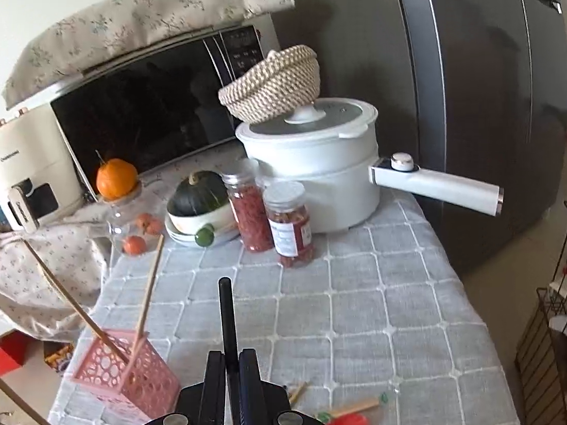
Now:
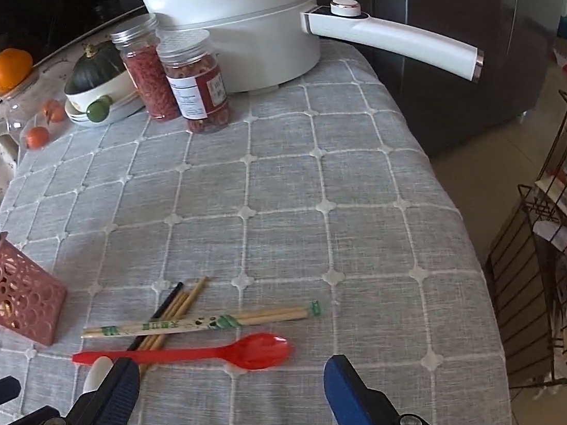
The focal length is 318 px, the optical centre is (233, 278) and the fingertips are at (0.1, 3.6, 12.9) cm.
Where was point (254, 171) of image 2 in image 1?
[336, 302]
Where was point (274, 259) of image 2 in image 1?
[354, 369]
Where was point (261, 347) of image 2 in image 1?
[350, 423]
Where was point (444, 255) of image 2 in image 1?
[473, 359]
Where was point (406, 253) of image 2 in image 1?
[446, 360]
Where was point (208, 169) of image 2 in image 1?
[300, 298]
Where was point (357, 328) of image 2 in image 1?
[413, 414]
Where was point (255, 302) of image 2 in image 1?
[342, 400]
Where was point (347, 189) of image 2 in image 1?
[404, 316]
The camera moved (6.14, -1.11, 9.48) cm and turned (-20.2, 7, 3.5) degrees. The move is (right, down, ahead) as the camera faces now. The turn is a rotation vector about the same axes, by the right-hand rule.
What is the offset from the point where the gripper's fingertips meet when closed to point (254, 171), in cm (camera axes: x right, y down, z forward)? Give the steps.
Same point in image 1: (336, 302)
Lens distortion: too large to triangulate
Estimated depth ≈ 30.3 cm
Right of the camera ≈ 2.1 cm
Down from the camera ≈ -10.6 cm
Offset = (right, down, depth) - fingertips = (2.1, -10.6, 30.3) - (0.1, 3.6, 12.9) = (2.0, -14.2, 17.4) cm
Between the fingers? no
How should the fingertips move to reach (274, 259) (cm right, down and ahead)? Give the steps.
Same point in image 1: (354, 369)
Lens distortion: too large to triangulate
Estimated depth ≈ 25.7 cm
Right of the camera = (x - centre x) * depth / focal length = (274 - 233) * 25.7 / 318 = 3.3 cm
Down from the camera = (y - centre y) * depth / focal length = (259 - 278) * 25.7 / 318 = -1.5 cm
Offset = (right, down, depth) - fingertips = (3.3, -1.5, 25.7) - (0.1, 3.6, 12.9) = (3.2, -5.1, 12.8) cm
Between the fingers? no
